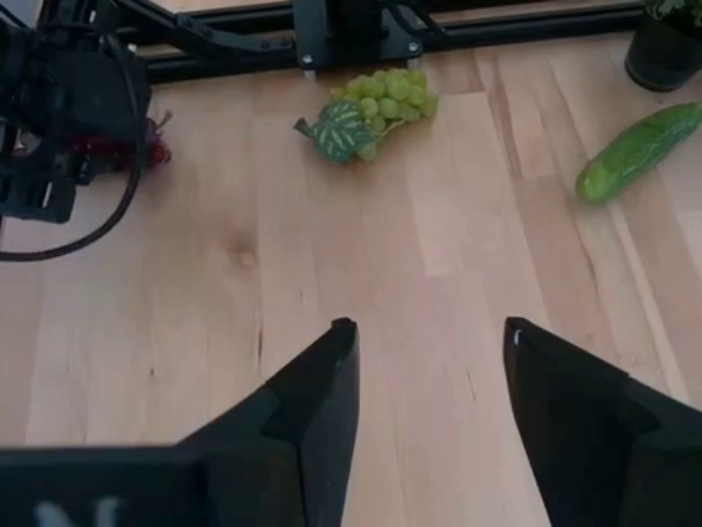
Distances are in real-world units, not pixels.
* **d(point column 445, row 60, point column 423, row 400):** 34.9cm
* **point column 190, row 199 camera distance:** 45.0cm
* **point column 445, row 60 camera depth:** 49.5cm
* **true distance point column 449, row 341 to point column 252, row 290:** 17.3cm
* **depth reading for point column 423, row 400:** 37.0cm
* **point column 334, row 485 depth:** 8.2cm
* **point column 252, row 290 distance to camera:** 41.3cm
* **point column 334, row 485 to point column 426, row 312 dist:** 32.1cm
